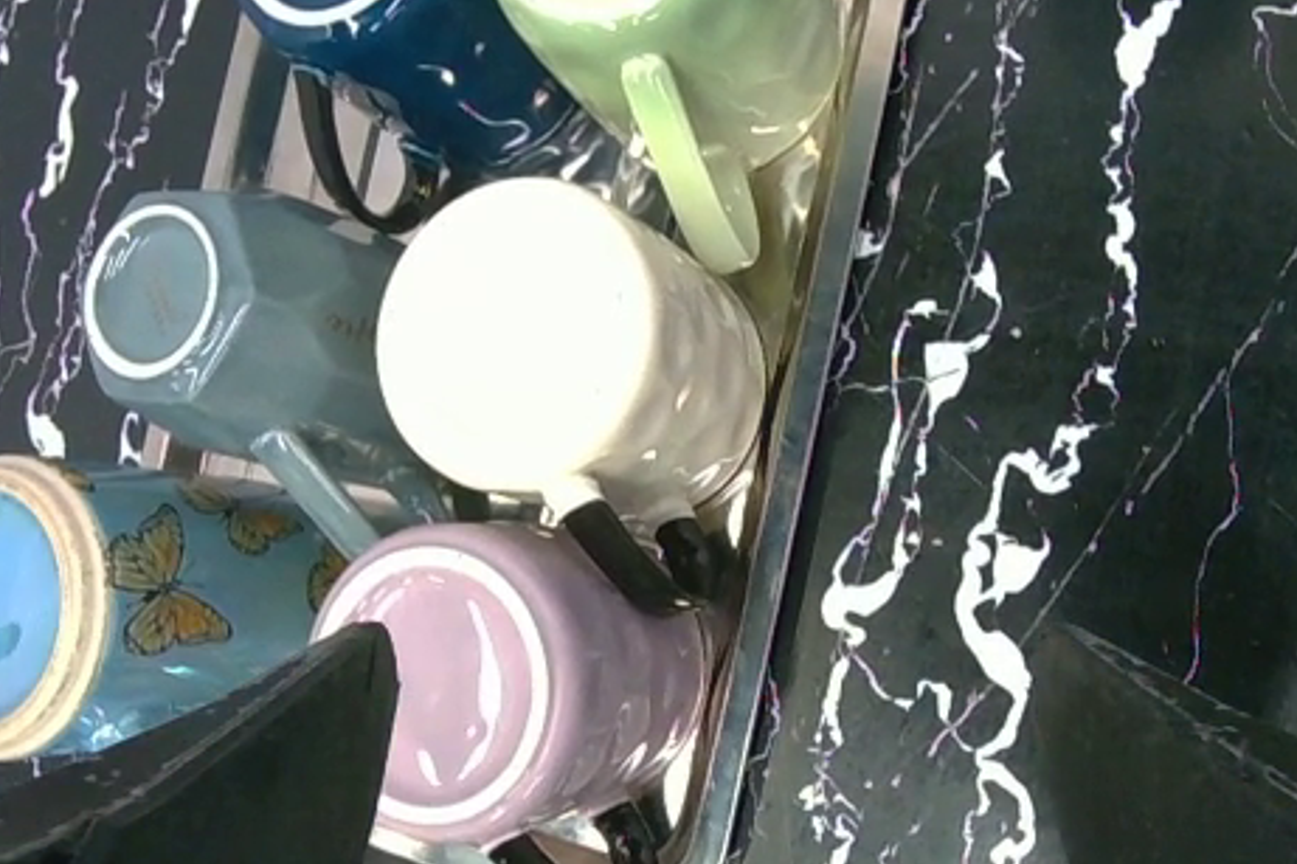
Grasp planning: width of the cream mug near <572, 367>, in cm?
7.6 centimeters
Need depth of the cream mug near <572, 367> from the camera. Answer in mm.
That's 273 millimeters.
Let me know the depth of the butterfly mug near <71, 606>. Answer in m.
Roughly 0.284 meters from the viewpoint.
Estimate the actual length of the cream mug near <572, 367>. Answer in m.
0.114 meters.
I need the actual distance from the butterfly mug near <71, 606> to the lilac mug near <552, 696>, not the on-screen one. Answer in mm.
I get 130 millimeters.
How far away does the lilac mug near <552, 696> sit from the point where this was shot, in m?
The depth is 0.269 meters.
